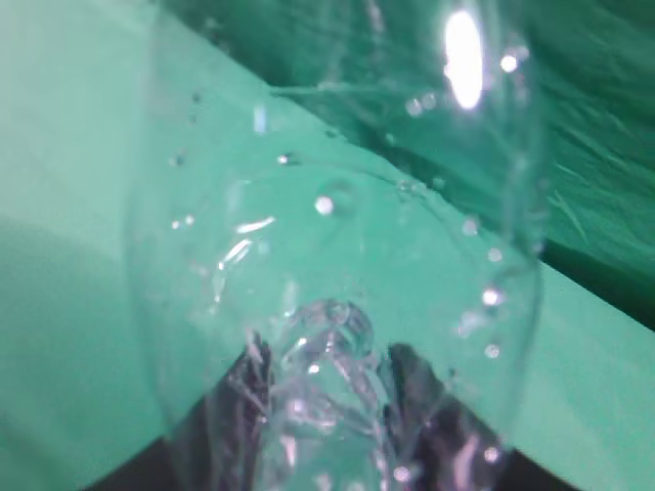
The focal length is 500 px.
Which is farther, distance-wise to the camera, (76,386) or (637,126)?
(637,126)

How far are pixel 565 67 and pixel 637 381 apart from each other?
23.7 centimetres

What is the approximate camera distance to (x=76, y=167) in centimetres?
35.9

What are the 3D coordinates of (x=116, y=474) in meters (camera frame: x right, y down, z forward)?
(-0.027, 0.032, 0.065)

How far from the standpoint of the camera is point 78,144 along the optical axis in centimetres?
37.1

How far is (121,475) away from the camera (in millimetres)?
67

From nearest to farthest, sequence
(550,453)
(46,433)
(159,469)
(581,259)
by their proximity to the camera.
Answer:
(159,469) < (46,433) < (550,453) < (581,259)

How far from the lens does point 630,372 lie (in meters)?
0.383

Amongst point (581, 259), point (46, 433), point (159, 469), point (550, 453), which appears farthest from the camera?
point (581, 259)

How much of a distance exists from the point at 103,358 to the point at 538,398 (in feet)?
0.932

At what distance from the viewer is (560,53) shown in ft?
1.113

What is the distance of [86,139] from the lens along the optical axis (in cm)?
37.5

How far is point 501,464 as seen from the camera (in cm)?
7.1

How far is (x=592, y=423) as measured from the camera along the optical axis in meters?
0.347

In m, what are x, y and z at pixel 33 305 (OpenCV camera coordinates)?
(-0.174, 0.046, 0.297)

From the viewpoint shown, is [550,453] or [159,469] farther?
[550,453]

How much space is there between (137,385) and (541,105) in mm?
329

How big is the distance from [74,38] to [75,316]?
0.863 ft

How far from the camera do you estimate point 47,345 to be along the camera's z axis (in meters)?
0.286

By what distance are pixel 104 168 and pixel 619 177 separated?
1.236 feet

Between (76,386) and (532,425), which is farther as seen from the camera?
(532,425)

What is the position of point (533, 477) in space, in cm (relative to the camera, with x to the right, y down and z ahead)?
(2.7, 3.3, 6.8)

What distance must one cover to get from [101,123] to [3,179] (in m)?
0.083
